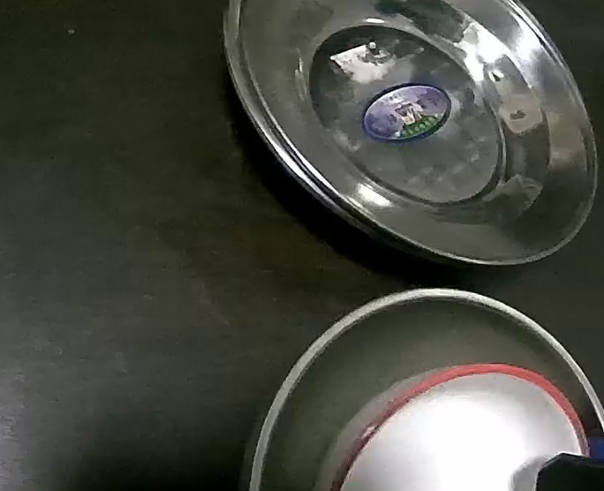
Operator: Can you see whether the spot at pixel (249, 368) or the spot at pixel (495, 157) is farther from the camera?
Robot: spot at pixel (495, 157)
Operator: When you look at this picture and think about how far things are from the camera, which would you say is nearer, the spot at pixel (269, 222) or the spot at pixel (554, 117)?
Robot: spot at pixel (269, 222)
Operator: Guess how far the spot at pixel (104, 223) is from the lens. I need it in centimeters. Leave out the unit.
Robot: 20.8
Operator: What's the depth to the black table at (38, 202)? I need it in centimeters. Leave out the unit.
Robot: 20.2
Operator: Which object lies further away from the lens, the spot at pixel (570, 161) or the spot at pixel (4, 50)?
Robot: spot at pixel (570, 161)
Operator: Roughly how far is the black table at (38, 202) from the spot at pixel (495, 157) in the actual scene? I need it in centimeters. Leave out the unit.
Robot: 18.2
